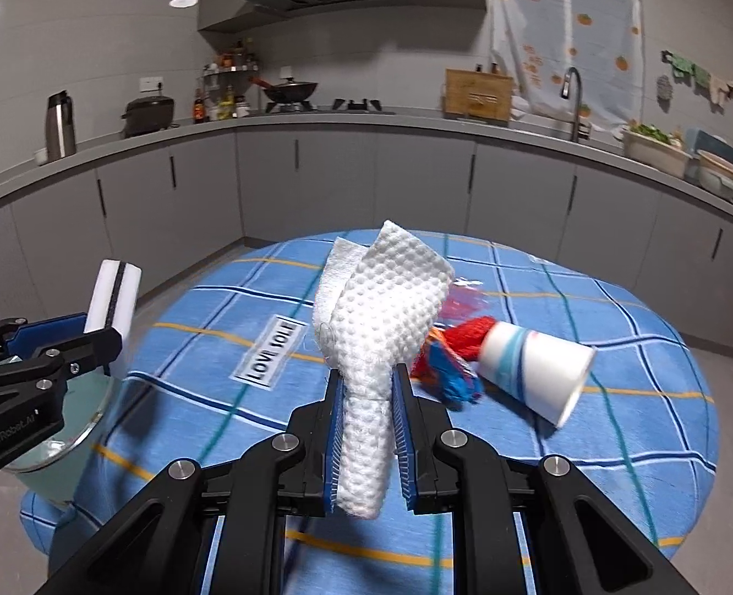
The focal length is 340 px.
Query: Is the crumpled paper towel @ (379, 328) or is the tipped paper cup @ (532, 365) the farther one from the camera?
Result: The tipped paper cup
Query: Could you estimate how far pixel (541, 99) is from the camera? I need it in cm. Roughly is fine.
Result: 143cm
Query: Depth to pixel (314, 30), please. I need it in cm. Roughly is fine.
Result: 166cm
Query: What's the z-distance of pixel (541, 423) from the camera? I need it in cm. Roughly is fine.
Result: 24cm
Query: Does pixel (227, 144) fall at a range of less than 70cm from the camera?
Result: No
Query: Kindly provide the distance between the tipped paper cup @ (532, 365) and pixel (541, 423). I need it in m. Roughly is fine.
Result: 0.05m
